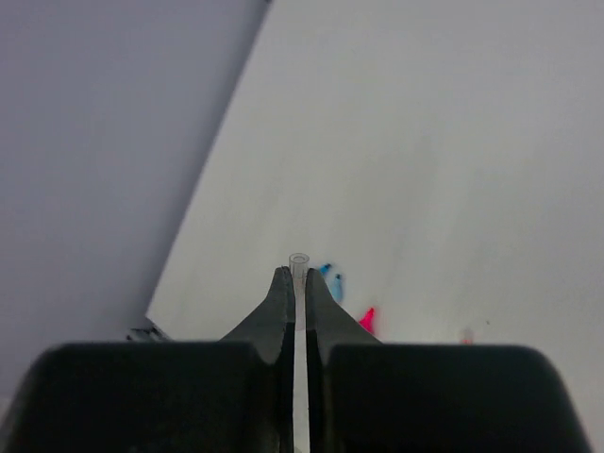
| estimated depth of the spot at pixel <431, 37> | 46 cm |
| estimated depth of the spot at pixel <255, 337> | 8 cm |
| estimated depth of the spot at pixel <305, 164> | 54 cm |
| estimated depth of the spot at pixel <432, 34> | 46 cm |
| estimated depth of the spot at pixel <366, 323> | 40 cm |
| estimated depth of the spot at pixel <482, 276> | 35 cm |
